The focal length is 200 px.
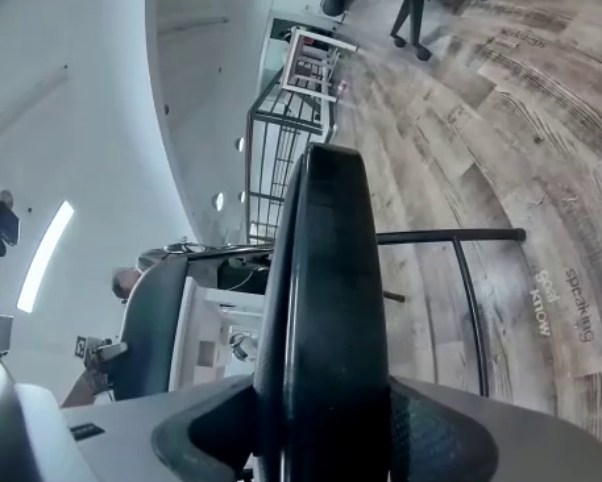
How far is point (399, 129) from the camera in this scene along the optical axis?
810 millimetres

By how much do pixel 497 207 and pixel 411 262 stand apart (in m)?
0.333

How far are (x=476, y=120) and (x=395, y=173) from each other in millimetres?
417

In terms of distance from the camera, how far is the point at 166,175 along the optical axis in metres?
2.803

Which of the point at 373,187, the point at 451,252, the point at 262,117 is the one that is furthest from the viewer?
the point at 262,117

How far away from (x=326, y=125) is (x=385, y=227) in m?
2.047

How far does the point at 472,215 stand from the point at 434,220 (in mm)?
142

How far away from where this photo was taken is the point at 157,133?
7.308 feet

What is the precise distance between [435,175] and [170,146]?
3195 millimetres

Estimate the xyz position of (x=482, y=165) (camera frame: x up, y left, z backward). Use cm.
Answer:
(21.2, -44.4, -38.0)

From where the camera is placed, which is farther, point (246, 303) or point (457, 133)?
point (246, 303)

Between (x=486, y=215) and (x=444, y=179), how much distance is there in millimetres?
203

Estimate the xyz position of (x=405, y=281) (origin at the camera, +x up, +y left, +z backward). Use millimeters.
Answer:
(-134, -366, -633)

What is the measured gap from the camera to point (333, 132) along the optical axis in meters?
2.223

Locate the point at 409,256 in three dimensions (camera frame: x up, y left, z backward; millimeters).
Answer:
(-44, -378, -639)

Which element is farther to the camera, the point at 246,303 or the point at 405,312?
the point at 246,303

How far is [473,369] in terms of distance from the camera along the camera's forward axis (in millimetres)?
291

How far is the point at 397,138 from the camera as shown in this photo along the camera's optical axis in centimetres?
83.0

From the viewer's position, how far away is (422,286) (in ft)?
1.782

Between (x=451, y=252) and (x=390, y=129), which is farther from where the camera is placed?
(x=390, y=129)

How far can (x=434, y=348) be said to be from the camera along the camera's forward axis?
1.418 feet

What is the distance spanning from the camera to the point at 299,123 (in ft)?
7.917

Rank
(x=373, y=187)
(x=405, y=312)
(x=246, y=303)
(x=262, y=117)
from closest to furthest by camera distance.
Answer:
(x=405, y=312) → (x=246, y=303) → (x=373, y=187) → (x=262, y=117)
